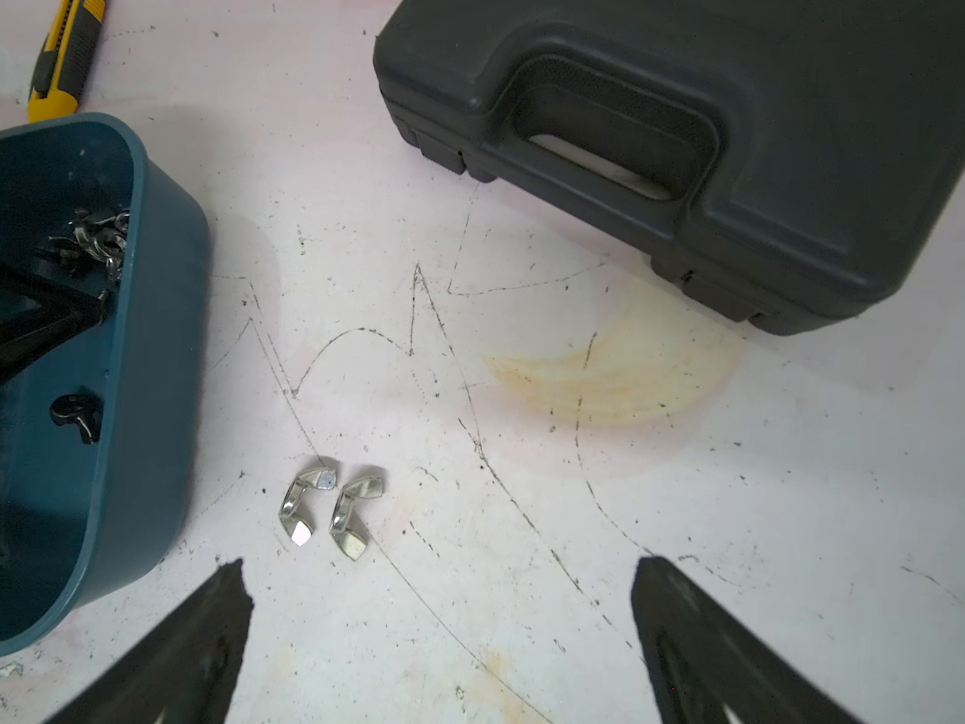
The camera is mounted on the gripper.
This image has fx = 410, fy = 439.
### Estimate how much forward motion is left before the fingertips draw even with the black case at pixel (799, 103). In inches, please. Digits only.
4

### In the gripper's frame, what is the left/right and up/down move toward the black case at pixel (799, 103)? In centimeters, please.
right: 13, then up: 9

